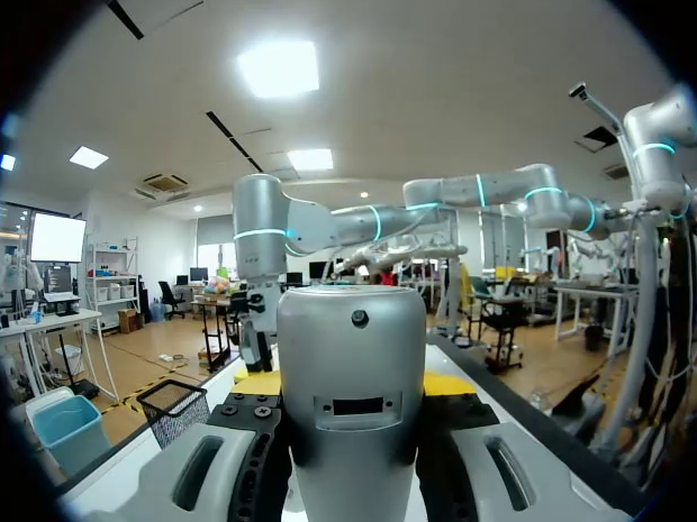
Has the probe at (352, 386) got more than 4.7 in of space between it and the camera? No.
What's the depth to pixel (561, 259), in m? 3.769 m.
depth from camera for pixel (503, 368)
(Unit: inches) 70.8 in.
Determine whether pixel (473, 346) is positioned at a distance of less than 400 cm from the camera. Yes.
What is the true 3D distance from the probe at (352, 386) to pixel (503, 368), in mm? 2514 mm.
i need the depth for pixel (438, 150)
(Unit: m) 2.913 m.
